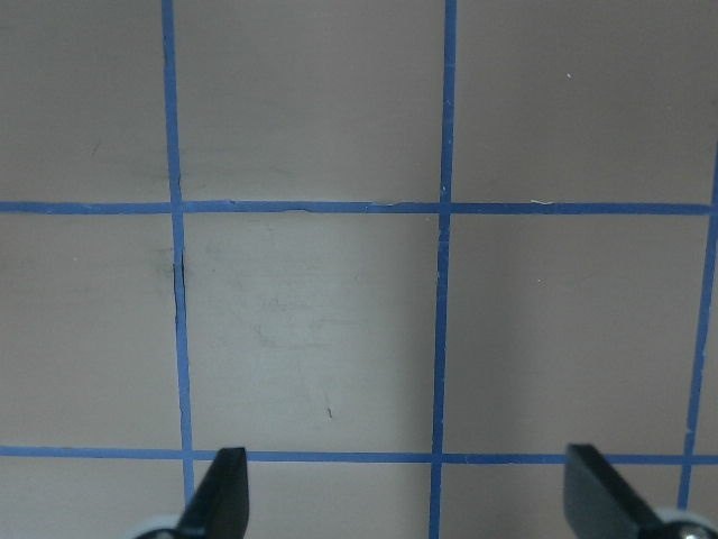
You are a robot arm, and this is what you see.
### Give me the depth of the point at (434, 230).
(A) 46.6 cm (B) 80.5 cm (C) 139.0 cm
A

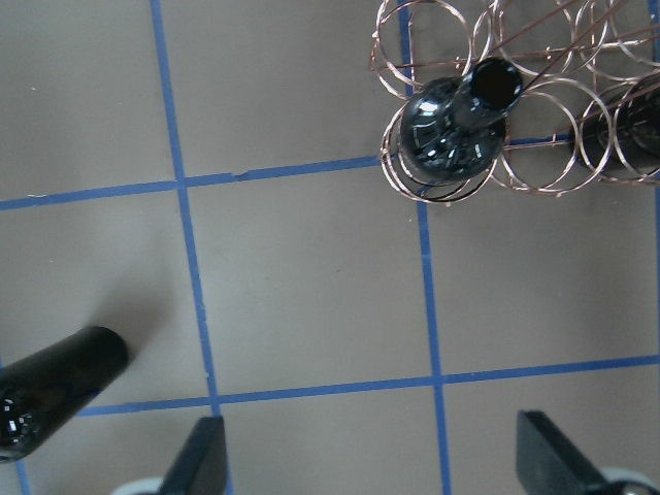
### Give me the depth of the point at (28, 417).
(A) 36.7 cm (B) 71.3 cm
A

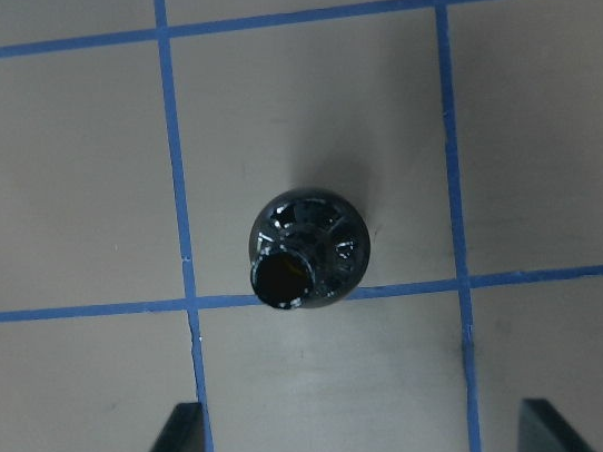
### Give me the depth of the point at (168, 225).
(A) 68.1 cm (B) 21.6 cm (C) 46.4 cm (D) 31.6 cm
C

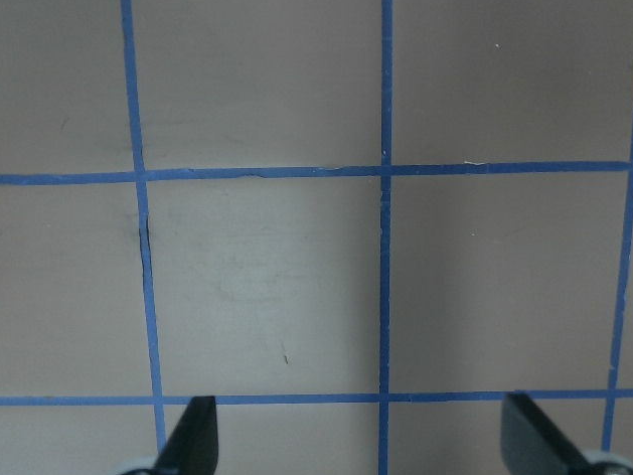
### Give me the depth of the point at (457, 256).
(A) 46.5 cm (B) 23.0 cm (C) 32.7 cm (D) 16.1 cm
A

